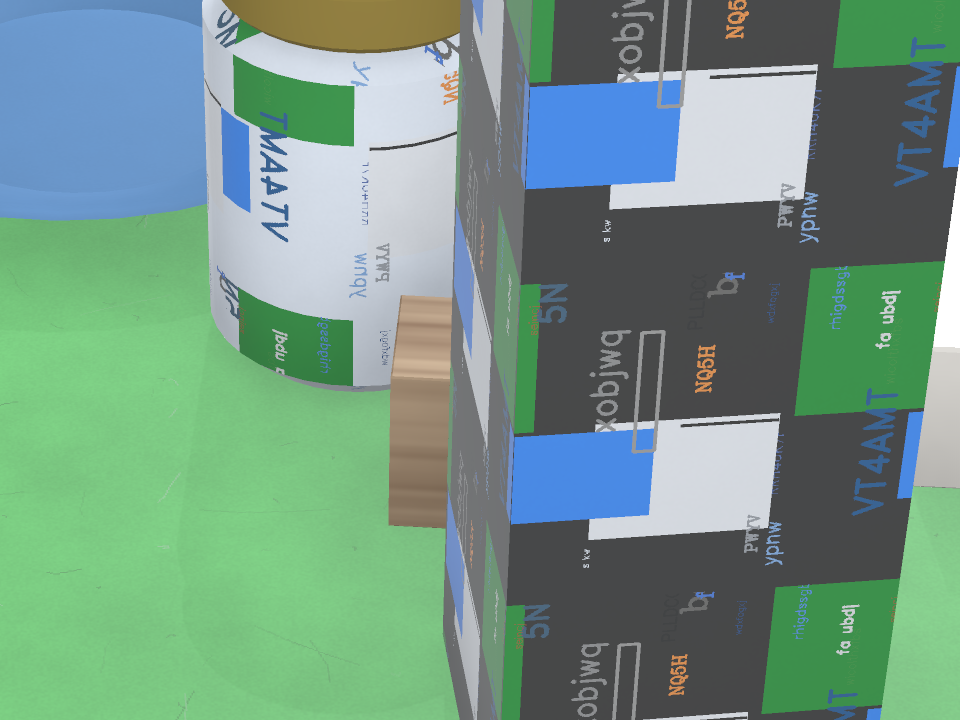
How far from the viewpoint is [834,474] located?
505 mm

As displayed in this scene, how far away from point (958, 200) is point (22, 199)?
0.706 ft

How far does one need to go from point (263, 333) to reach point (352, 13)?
0.084 m

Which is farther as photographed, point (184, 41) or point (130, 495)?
point (184, 41)

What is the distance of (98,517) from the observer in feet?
2.086

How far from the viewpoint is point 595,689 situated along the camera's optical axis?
1.723 ft

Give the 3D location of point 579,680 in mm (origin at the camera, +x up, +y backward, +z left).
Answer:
(-55, -524, -17)

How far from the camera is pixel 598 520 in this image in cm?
50.3

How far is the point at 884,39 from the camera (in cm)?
45.6

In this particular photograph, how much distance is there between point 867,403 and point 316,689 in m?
0.148

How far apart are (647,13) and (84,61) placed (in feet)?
1.164

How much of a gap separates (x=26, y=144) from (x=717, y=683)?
286mm

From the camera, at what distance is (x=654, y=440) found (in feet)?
1.624

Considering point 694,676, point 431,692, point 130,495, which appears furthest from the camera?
point 130,495

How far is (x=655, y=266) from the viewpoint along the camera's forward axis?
475 mm

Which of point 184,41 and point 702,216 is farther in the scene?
point 184,41

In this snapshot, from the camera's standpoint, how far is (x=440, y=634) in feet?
1.998

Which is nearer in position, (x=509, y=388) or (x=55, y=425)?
(x=509, y=388)

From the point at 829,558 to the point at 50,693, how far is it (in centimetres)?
16.4

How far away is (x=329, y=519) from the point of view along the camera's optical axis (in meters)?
0.637

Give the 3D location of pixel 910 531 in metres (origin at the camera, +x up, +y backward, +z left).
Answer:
(-0.036, -0.640, -0.090)

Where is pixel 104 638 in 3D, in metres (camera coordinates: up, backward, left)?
(-0.055, -0.605, 0.074)

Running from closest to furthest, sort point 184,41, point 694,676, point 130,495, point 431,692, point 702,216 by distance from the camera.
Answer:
point 702,216, point 694,676, point 431,692, point 130,495, point 184,41
